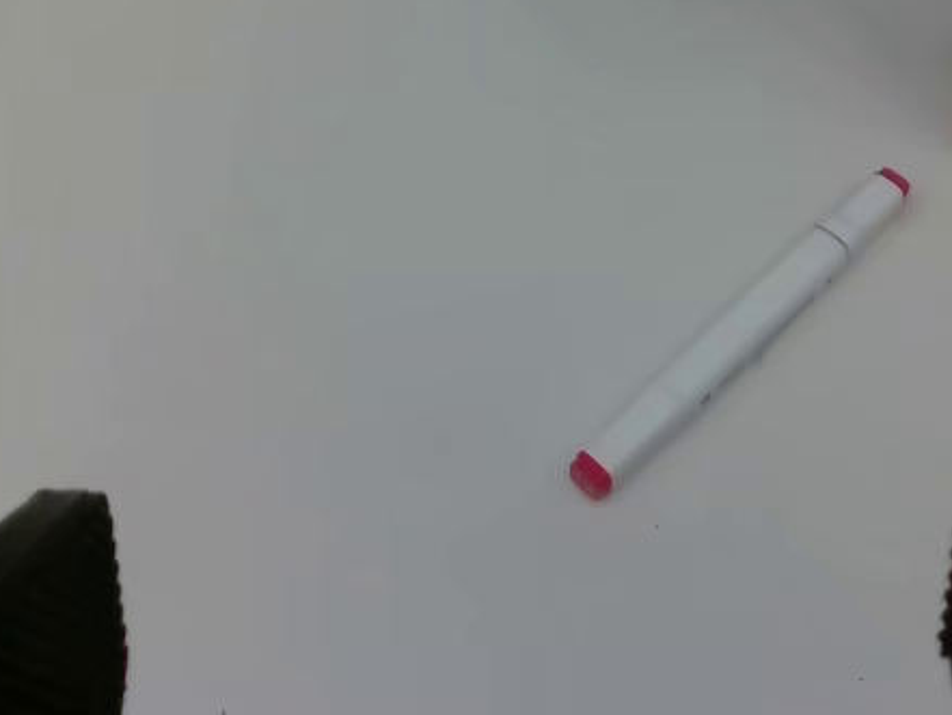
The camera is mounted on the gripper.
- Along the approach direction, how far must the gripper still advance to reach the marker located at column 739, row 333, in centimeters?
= 23.5
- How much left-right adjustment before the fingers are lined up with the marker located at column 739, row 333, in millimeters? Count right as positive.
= 69
